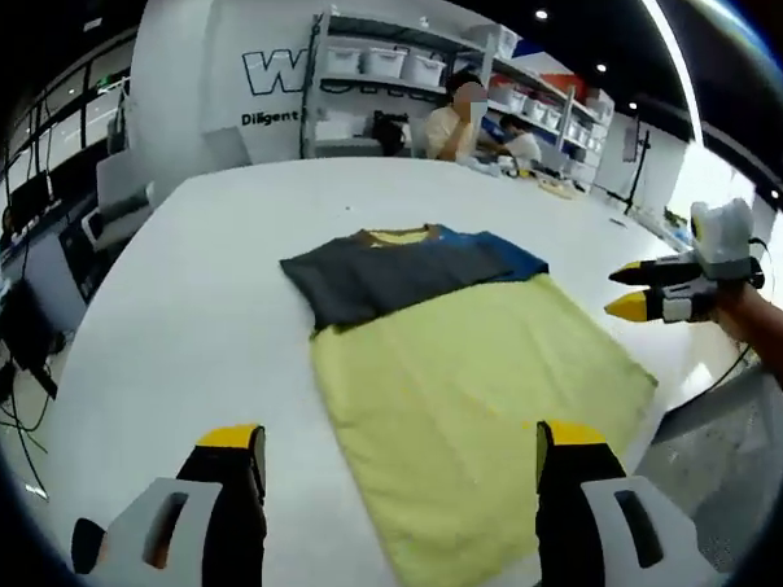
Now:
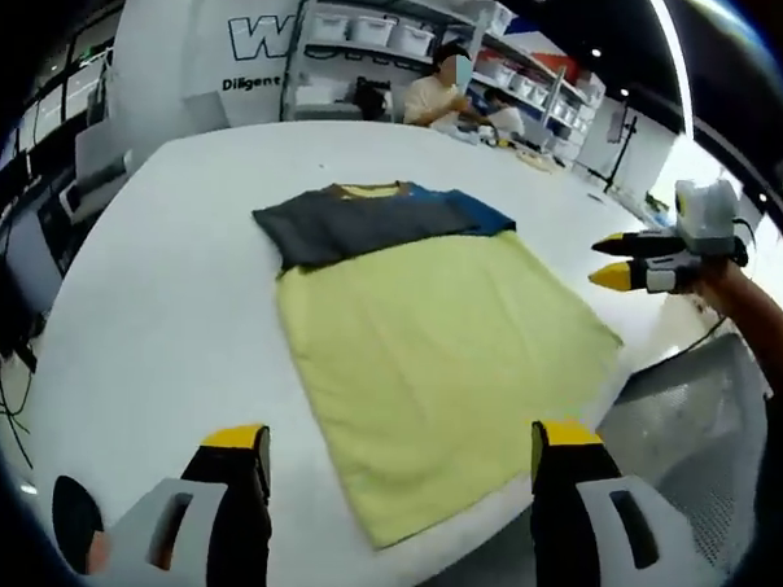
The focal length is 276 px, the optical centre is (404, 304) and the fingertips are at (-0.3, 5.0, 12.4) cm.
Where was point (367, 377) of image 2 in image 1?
[410, 444]
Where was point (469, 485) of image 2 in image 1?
[511, 543]
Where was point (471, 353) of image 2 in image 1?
[511, 410]
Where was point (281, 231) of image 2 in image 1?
[312, 283]
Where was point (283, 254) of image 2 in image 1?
[315, 310]
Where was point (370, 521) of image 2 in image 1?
[412, 583]
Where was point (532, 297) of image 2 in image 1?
[567, 343]
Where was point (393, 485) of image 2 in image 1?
[436, 549]
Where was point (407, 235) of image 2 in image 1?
[441, 286]
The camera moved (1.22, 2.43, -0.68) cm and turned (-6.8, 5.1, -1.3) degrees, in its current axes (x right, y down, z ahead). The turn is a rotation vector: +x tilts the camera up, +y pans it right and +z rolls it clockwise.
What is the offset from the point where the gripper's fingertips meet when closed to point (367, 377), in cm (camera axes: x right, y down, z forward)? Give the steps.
In image 1: (410, 444)
Lens distortion: too large to triangulate
Estimated depth ~ 19.5 cm
Right of the camera ~ -2.7 cm
Down from the camera ~ 5.4 cm
Offset = (right, down, depth) - fingertips = (-2.7, 5.4, 19.5) - (-0.3, 5.0, 12.4) = (-2.4, 0.4, 7.1) cm
If I closed now, would that point be between the fingertips? no
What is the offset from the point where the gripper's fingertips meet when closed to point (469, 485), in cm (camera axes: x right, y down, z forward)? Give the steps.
In image 1: (511, 543)
Lens distortion: too large to triangulate
Estimated depth ~ 15.2 cm
Right of the camera ~ 4.4 cm
Down from the camera ~ 12.1 cm
Offset = (right, down, depth) - fingertips = (4.4, 12.1, 15.2) - (-0.3, 5.0, 12.4) = (4.7, 7.1, 2.8) cm
If I closed now, would that point be between the fingertips? no
